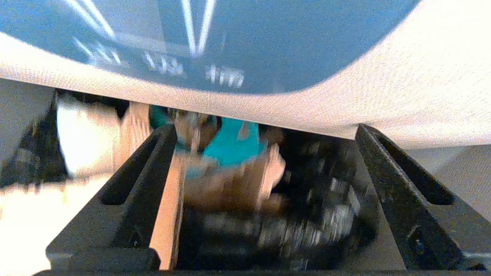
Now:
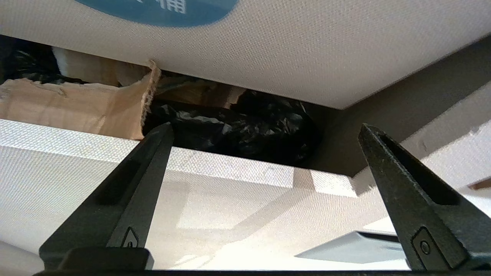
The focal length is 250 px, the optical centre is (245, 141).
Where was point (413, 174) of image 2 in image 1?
on the gripper
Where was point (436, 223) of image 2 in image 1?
on the gripper
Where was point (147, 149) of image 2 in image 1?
on the gripper
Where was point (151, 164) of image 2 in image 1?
on the gripper
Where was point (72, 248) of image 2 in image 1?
on the gripper
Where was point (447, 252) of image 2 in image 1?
on the gripper
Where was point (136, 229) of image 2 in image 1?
on the gripper
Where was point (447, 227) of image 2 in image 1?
on the gripper
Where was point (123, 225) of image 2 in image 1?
on the gripper
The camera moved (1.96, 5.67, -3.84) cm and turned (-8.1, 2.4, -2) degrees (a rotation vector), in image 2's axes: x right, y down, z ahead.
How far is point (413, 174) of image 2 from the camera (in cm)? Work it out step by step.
Same point in image 1: it moves with the camera, so can't triangulate
Estimated depth ≈ 8.9 cm
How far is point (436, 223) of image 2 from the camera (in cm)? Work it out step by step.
Same point in image 1: it moves with the camera, so can't triangulate
Estimated depth ≈ 7.2 cm
